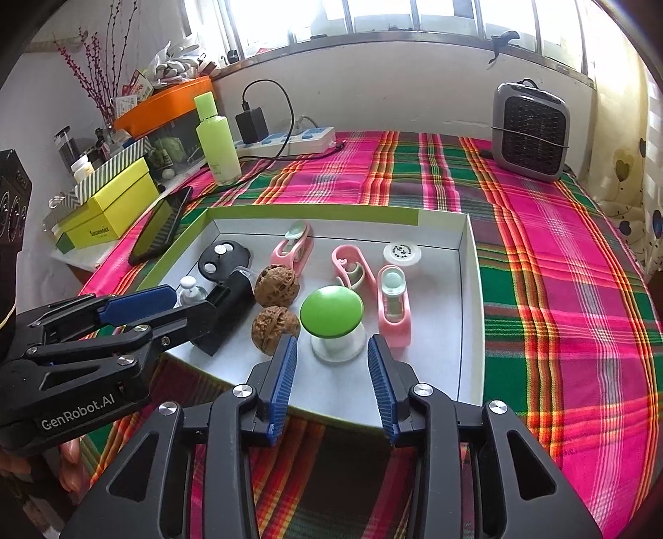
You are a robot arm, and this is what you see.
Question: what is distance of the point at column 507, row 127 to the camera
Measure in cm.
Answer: approximately 23.0 cm

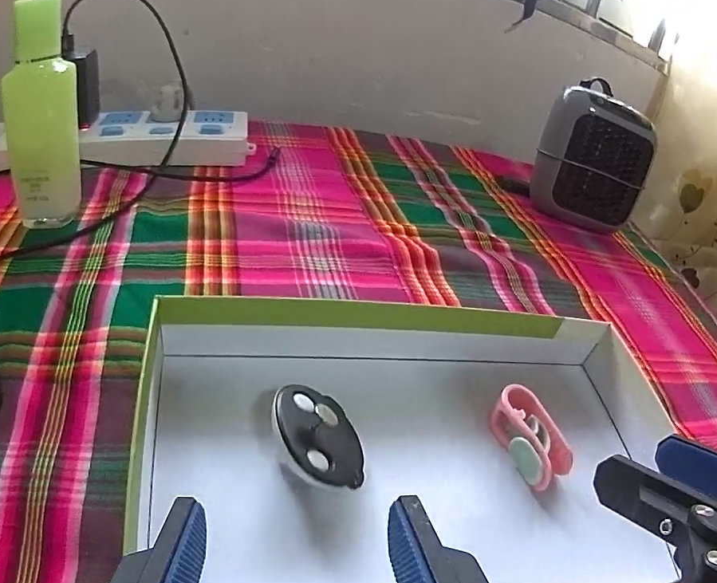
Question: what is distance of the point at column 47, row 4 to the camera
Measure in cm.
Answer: approximately 20.5 cm

